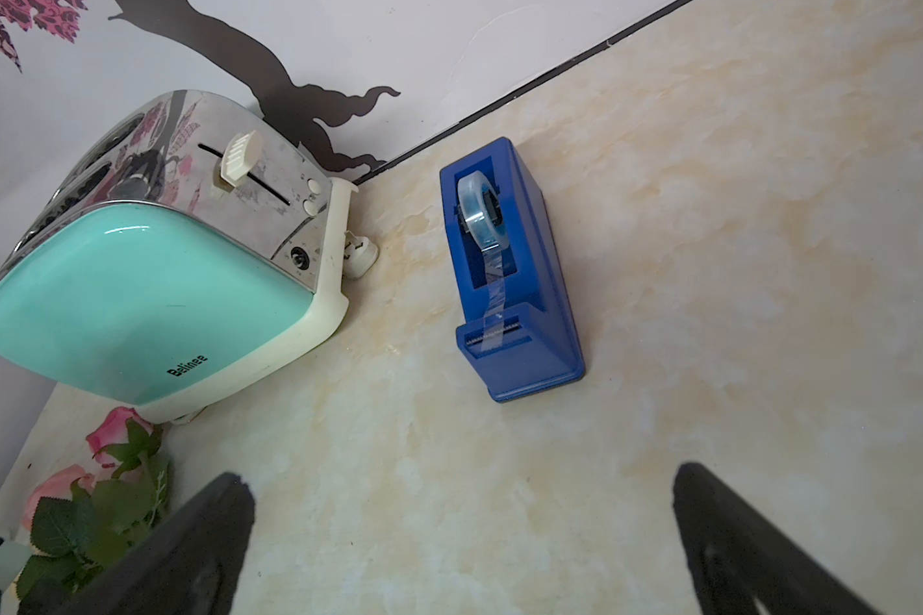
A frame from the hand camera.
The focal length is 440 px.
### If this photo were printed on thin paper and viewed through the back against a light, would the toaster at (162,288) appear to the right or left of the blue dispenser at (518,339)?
right

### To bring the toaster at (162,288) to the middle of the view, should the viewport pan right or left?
left

